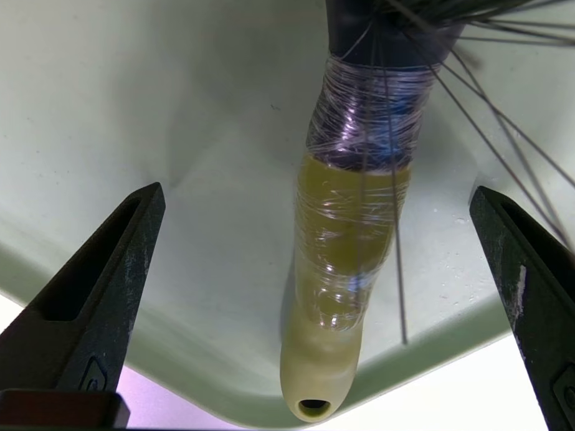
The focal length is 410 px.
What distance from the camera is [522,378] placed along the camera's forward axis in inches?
7.03

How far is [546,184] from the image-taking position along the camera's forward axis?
12.4cm

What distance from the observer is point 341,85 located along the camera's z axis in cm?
8.8

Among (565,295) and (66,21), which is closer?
(565,295)

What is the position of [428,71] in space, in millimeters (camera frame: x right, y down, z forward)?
(30, -31, 87)

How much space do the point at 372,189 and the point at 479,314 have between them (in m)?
0.087

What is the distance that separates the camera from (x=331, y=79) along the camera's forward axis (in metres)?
0.089

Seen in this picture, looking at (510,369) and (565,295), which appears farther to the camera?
(510,369)

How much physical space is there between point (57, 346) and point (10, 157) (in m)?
0.082

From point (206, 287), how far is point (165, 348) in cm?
4.0

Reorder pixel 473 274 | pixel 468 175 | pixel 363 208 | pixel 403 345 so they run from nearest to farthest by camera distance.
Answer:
pixel 363 208 < pixel 468 175 < pixel 473 274 < pixel 403 345

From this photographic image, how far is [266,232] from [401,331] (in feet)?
0.232

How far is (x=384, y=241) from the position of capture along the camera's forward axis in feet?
0.351

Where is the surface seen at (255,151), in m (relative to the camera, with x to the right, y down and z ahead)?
(-0.009, -0.019, 0.119)

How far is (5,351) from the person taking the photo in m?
0.064

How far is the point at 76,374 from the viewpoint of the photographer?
2.61 inches

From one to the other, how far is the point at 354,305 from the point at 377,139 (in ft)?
0.163

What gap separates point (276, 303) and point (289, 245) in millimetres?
28

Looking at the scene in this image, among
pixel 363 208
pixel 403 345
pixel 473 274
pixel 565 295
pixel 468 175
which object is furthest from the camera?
pixel 403 345

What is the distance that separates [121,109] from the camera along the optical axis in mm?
112

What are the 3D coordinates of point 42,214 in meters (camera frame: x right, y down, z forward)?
(-0.081, 0.000, 0.132)

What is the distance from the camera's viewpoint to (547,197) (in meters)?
0.126

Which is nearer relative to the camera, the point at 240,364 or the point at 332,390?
the point at 332,390
